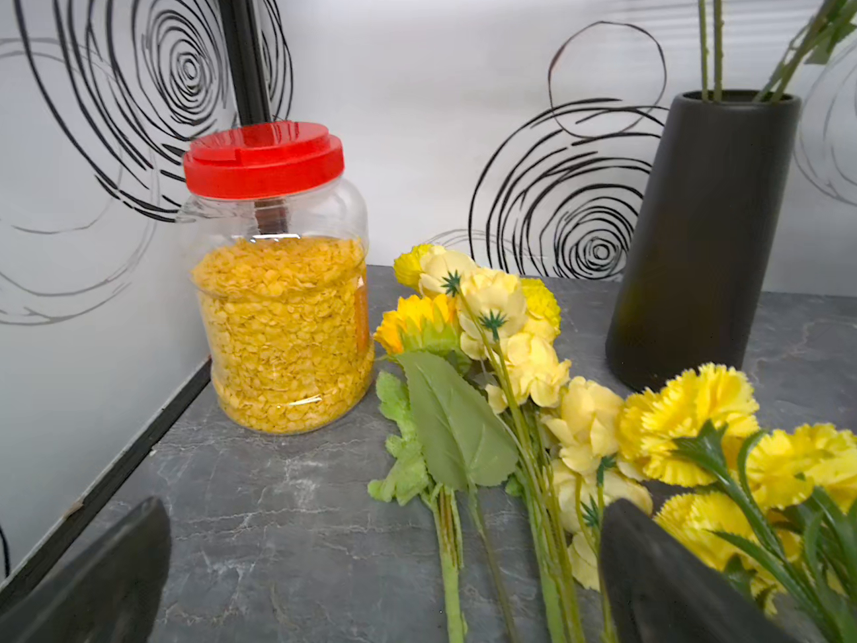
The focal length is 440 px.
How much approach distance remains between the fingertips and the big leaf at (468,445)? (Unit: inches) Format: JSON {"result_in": 5.3}
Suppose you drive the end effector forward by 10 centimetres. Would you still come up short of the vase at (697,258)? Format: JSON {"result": true}
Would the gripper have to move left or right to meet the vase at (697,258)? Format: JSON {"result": "right"}
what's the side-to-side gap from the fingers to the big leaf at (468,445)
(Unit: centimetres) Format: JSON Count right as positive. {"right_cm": 5.0}
